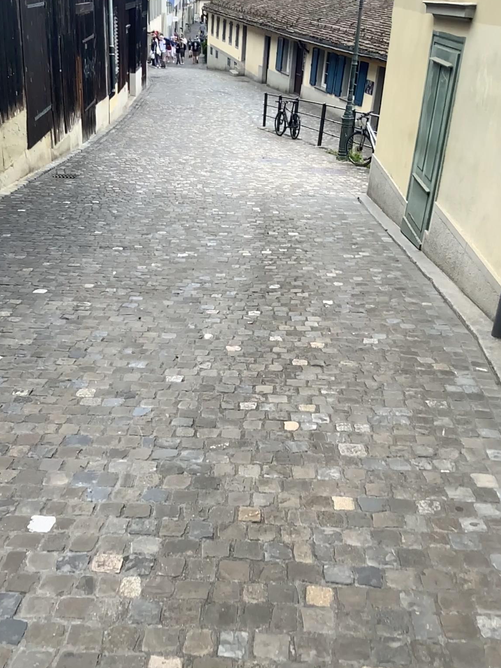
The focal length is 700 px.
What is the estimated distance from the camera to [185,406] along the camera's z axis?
3.29 meters

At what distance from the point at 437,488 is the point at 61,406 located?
171 centimetres

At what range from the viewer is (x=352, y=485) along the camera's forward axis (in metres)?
2.67

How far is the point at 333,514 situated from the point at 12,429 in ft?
4.72

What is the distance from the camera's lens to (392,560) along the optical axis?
87.8 inches

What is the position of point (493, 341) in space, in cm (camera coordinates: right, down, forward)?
(147, 4, 425)

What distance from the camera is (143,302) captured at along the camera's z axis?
484 cm

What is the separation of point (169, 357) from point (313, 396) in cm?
89

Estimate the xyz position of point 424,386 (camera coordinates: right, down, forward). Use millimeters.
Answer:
(900, 275, 3613)

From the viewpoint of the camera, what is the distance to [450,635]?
192 centimetres

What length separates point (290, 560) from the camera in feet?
7.27

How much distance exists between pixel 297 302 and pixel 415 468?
2331 millimetres

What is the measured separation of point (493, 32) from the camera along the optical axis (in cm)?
489

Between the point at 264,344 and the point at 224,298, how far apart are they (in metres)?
0.95

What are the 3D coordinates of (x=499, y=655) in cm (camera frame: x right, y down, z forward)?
(66, 86, 186)

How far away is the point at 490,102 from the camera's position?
192 inches

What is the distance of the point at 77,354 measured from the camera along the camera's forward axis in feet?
12.7
